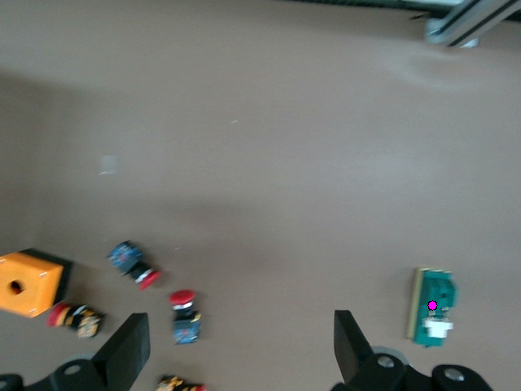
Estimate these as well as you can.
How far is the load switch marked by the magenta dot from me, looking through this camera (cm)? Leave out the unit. 47.8
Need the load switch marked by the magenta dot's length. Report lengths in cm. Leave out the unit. 12.1
